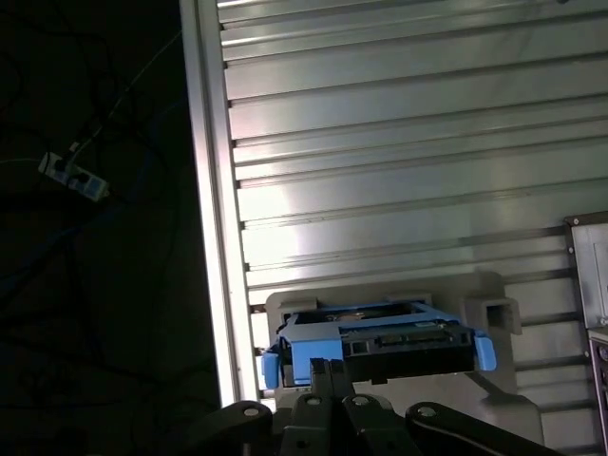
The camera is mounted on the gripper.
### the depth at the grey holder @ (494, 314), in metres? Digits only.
0.325

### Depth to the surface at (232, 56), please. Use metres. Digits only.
0.364

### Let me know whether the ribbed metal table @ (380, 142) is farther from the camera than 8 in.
Yes.

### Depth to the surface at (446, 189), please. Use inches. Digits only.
13.8

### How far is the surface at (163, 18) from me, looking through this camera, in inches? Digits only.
48.6

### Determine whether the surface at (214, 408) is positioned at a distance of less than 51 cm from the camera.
No.

